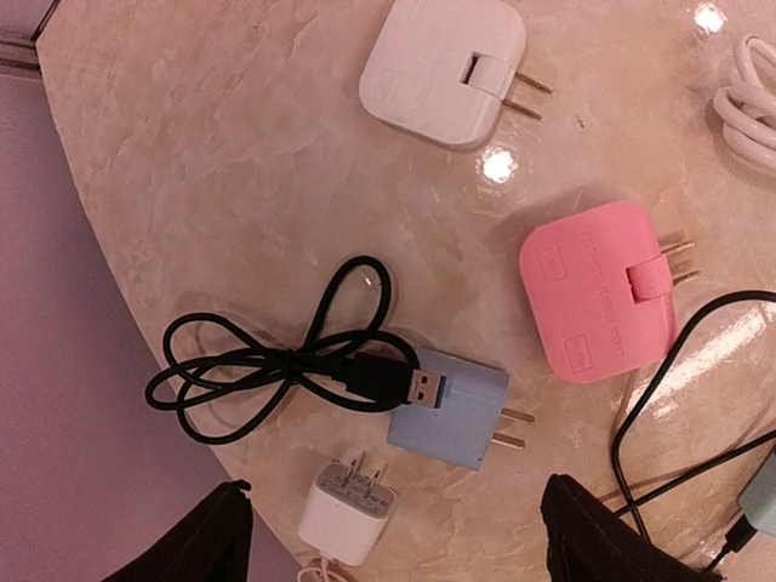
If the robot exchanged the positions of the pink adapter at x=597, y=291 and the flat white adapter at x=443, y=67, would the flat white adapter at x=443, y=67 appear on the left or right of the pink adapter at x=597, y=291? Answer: Right.
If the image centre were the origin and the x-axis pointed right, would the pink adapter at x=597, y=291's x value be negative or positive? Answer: Positive.
